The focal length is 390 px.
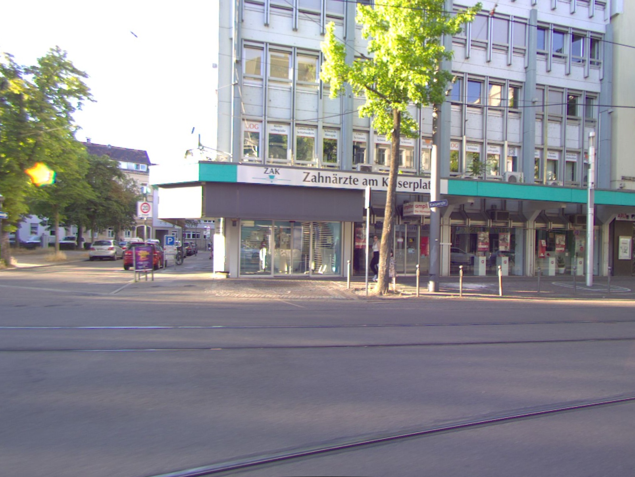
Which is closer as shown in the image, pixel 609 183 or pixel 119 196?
pixel 609 183

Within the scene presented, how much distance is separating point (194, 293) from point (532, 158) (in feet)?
55.5

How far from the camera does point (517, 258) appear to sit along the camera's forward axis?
62.8 ft

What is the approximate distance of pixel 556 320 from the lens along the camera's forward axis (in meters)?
7.50

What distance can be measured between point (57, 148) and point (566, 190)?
86.6 ft

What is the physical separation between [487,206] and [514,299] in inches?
362

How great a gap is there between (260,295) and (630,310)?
357 inches

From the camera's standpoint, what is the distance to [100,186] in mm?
35198

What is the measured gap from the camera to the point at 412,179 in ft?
47.7

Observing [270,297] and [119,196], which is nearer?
[270,297]

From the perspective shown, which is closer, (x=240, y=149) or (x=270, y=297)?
(x=270, y=297)

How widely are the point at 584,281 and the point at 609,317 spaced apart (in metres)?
8.94

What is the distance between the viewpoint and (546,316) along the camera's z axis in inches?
319

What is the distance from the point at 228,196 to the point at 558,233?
55.0 ft

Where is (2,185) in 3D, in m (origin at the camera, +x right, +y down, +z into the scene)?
(-15.74, -2.55, 20.06)

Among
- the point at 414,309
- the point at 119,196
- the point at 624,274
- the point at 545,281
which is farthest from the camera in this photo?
the point at 119,196

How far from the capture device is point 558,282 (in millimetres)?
15168

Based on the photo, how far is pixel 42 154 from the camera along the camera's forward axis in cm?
2066

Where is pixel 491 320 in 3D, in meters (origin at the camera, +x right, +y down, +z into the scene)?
(3.42, 1.54, 7.57)

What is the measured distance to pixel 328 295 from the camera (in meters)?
10.9

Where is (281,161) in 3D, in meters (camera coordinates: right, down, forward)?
(-1.50, -3.10, 16.43)

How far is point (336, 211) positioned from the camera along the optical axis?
1435 centimetres

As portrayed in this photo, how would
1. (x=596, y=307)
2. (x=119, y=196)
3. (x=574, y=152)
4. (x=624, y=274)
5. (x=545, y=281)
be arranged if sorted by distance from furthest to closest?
1. (x=119, y=196)
2. (x=574, y=152)
3. (x=624, y=274)
4. (x=545, y=281)
5. (x=596, y=307)
